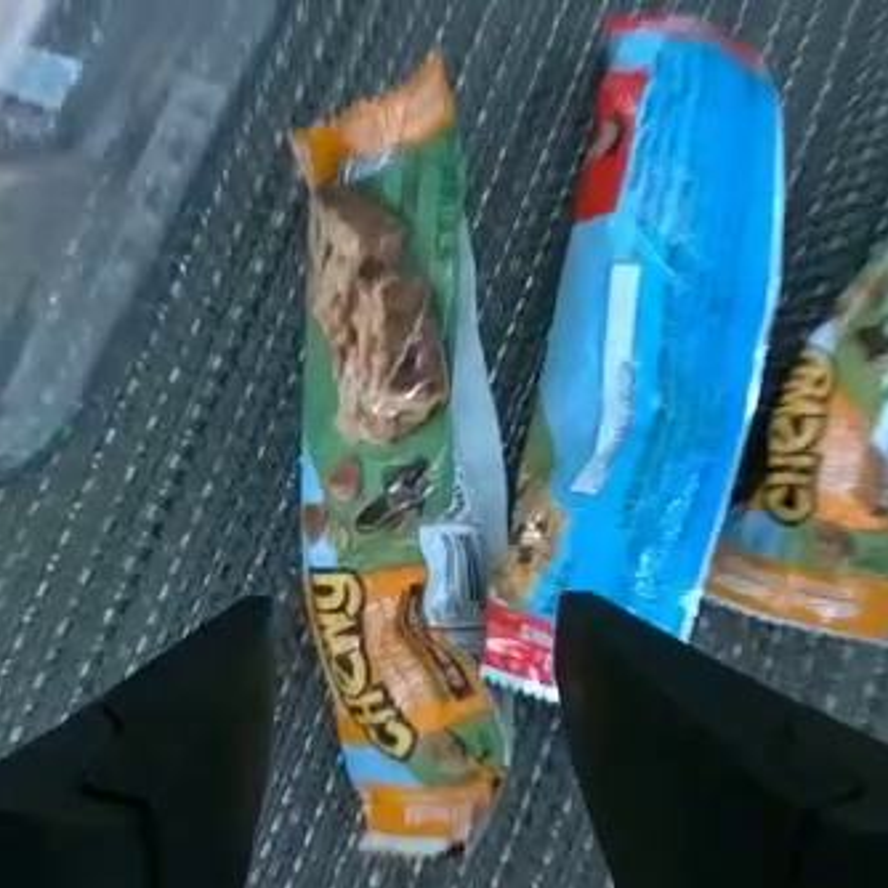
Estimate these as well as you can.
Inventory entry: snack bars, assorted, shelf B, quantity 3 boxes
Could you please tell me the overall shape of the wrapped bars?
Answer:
Long and narrow, roughly rectangular
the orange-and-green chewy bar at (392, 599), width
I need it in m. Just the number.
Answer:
0.035
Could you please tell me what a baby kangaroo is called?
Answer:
A joey
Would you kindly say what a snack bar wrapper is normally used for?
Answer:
It is used to keep a snack bar clean and fresh until it is eaten.
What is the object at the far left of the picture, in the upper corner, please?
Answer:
It is a clear, see-through plastic item with a rounded corner, possibly a container.
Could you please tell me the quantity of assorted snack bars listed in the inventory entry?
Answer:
The listed quantity is 3 boxes.
